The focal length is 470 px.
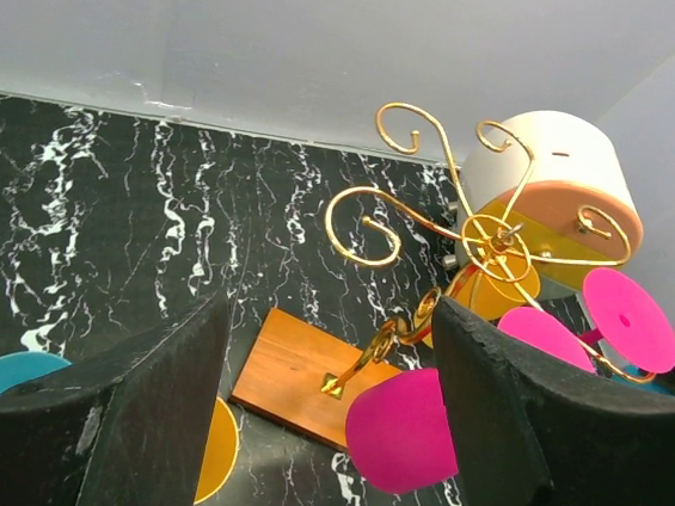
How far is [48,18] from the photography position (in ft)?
1.839

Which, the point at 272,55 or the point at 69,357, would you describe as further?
the point at 272,55

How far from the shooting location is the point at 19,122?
23.23 inches

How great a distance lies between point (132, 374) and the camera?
3.24 inches

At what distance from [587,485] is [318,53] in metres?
0.704

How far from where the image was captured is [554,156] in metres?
0.609

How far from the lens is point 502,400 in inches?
3.41

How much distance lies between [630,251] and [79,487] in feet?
2.297

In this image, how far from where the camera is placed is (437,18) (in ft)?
2.199

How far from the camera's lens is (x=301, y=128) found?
0.785 metres

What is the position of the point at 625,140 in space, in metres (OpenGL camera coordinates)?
(0.527, 0.206, -0.846)

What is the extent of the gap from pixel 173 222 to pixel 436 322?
52.6cm

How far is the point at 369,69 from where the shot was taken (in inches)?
28.54

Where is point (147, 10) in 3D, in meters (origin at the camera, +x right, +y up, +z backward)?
(-0.240, 0.308, -0.579)

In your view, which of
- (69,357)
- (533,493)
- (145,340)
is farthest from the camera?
(69,357)

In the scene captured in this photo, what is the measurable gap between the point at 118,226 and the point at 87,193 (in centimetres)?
5.9

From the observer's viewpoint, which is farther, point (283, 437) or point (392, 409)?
point (283, 437)

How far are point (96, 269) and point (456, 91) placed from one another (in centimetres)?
62.2

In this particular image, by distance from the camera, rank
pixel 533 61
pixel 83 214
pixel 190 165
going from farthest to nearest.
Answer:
pixel 533 61
pixel 190 165
pixel 83 214

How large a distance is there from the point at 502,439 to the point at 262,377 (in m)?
0.463

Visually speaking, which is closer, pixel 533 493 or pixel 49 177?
pixel 533 493

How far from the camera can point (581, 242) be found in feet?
2.070

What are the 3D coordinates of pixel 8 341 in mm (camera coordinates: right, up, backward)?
(-326, -88, -459)
